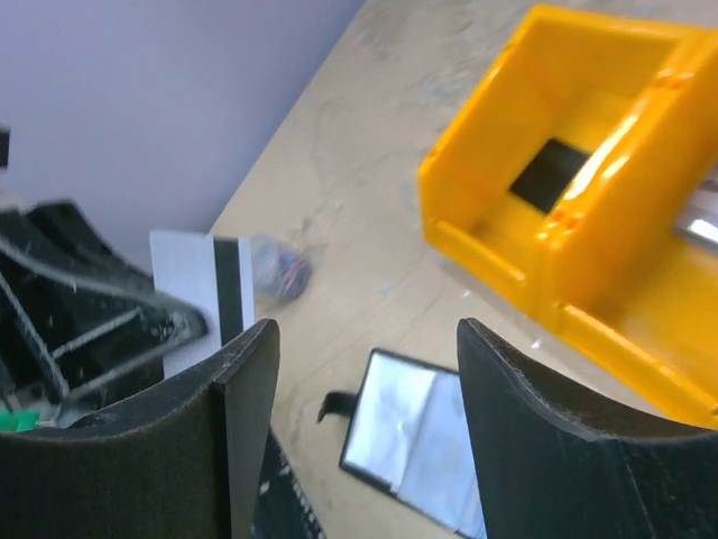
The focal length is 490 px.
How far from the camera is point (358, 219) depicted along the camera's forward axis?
49.9 centimetres

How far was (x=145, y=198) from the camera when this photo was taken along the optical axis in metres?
0.678

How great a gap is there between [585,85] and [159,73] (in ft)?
1.622

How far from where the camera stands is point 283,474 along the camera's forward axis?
443 mm

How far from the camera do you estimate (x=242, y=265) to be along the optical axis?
0.716 feet

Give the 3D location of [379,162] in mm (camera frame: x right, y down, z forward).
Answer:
(22, -111, 506)

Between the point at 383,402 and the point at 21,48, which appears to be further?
the point at 21,48

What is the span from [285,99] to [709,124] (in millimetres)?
547

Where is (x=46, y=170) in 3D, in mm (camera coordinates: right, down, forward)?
(-381, -121, 602)

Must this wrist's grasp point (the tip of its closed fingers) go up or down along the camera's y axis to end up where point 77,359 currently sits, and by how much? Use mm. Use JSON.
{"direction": "down", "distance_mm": 27}

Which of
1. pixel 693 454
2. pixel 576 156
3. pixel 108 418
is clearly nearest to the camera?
pixel 693 454

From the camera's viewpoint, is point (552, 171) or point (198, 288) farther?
point (552, 171)

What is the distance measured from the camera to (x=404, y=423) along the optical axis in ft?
1.203

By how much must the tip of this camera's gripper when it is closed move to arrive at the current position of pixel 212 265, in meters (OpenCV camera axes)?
(-0.069, -0.019, 0.073)

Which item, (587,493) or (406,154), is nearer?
(587,493)

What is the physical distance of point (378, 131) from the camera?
0.526 meters

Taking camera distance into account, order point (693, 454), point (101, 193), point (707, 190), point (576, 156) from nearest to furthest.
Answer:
1. point (693, 454)
2. point (707, 190)
3. point (576, 156)
4. point (101, 193)

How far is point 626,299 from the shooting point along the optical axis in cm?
29.9

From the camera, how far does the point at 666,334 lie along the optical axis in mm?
278

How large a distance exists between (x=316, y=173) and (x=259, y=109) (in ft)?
0.592

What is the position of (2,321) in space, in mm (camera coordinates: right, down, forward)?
(-173, 25, 238)

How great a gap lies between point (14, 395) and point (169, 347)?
3.04 inches

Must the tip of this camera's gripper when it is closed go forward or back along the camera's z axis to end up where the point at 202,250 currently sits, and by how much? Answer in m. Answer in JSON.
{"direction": "forward", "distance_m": 0.073}

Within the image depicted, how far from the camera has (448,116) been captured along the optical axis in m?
0.463

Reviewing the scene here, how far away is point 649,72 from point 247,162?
54.4 centimetres

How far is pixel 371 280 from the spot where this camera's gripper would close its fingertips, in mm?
307

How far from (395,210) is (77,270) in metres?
0.291
